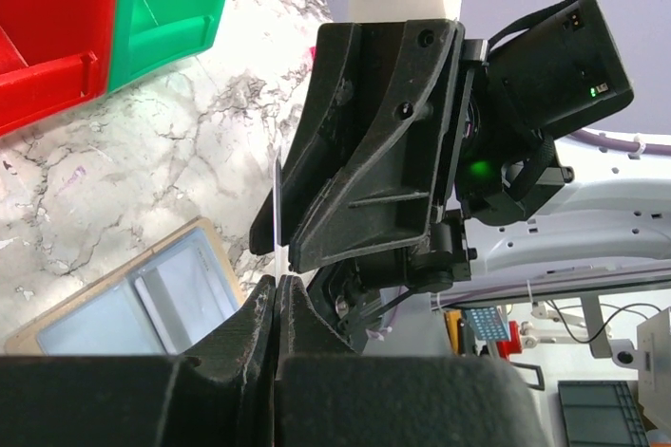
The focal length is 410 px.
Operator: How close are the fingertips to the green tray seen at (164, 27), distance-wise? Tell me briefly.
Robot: 200mm from the fingertips.
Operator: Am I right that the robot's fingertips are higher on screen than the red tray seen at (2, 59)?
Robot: No.
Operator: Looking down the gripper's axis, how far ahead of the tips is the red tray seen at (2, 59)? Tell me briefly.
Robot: 124mm along the approach axis.
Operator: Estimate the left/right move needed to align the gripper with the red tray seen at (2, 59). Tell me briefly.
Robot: Around 147mm to the left.
